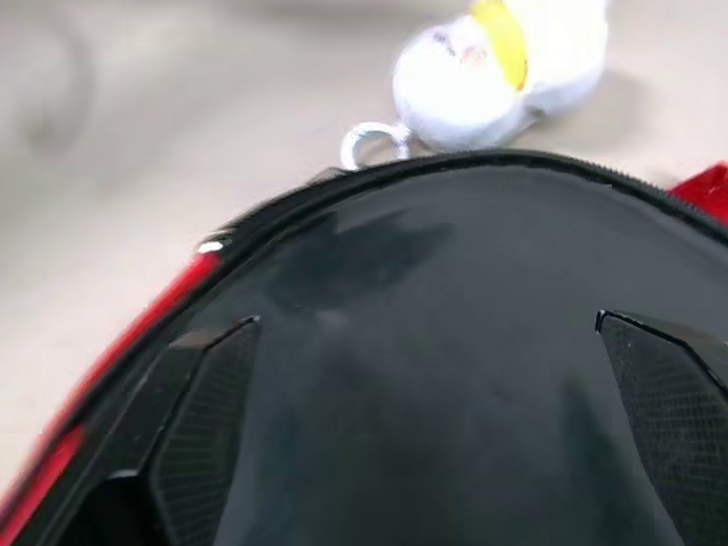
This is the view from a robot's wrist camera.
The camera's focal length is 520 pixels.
Camera-wise, the spot at (458, 405) or the spot at (190, 352), which is closer?
=> spot at (190, 352)
Which one is more distant from the lens: the spot at (239, 232) or the spot at (633, 323)?
=> spot at (239, 232)
Which one's further back, the spot at (602, 212) or the spot at (165, 451)?
=> spot at (602, 212)
